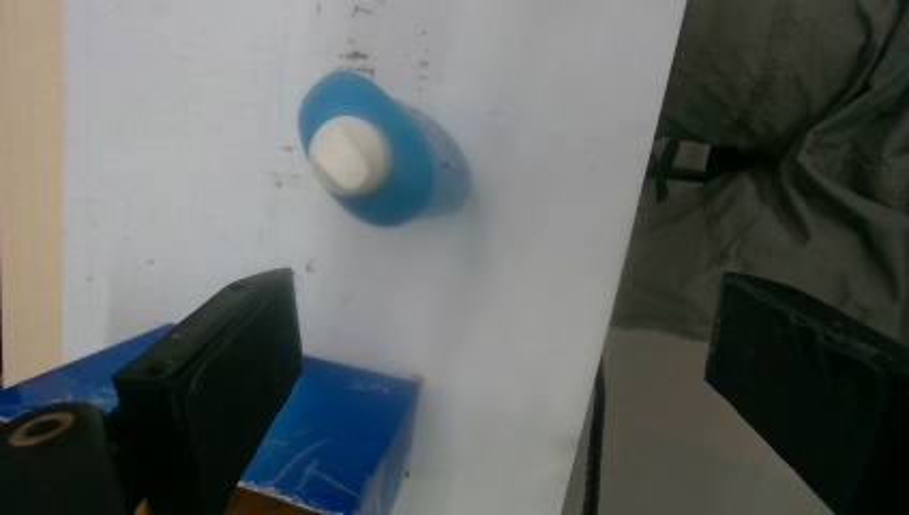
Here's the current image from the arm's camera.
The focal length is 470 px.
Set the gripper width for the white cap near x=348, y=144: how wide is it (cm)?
around 3.3 cm
